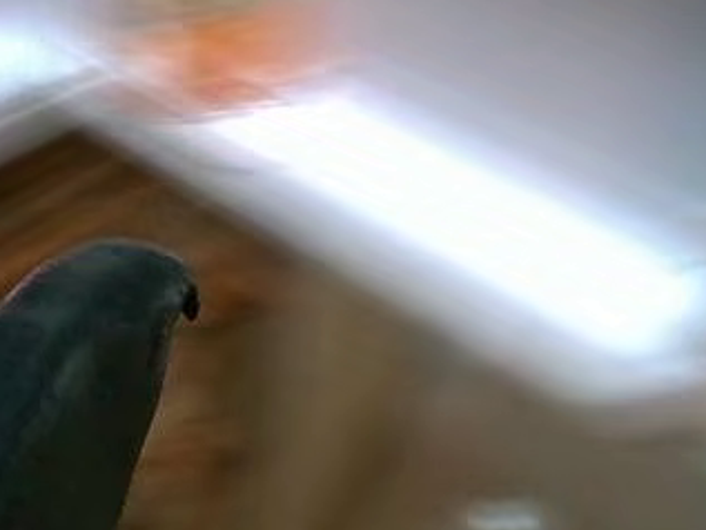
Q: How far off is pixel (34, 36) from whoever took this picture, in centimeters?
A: 44.2 centimeters
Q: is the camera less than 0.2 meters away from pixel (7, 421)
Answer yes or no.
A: Yes
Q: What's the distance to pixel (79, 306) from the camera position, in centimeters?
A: 7.9 centimeters
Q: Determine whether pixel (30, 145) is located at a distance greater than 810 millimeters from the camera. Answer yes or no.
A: No
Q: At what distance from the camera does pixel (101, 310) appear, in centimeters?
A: 8.2 centimeters
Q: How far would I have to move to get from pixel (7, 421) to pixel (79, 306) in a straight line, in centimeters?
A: 1.6 centimeters
